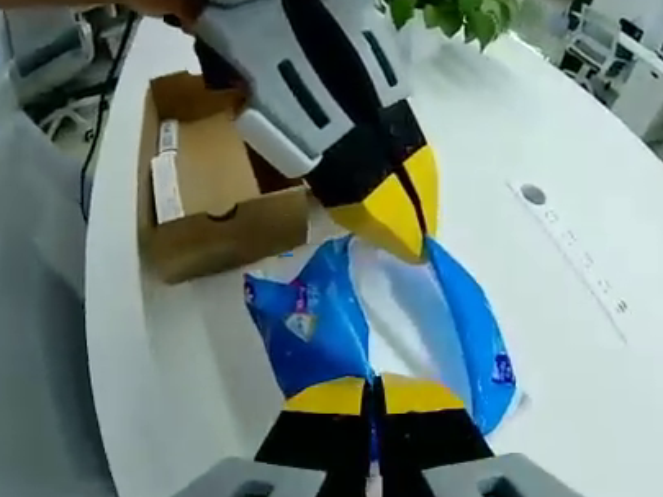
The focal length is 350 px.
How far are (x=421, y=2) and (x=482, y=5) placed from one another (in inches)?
4.70

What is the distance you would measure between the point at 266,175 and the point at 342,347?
33.3 centimetres

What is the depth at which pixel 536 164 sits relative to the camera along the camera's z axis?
0.483 meters

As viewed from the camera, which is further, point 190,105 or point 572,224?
point 190,105

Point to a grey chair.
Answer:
(12, 314)

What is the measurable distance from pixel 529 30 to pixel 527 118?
4.357m

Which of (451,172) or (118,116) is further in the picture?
(118,116)

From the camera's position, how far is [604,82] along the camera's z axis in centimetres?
207.7

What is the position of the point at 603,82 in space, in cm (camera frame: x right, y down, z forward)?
(238.6, -146.4, 208.7)

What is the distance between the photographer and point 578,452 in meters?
0.233

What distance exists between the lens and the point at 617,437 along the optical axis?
0.234 meters

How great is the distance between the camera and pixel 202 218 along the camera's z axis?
0.903ft

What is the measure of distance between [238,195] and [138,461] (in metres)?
0.313

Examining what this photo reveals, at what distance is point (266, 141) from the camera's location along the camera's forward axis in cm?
10.8

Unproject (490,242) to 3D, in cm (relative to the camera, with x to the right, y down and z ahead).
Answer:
(18.9, -0.5, 38.2)

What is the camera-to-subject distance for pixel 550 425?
25.5cm

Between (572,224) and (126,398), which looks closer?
(126,398)

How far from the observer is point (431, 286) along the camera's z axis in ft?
0.474
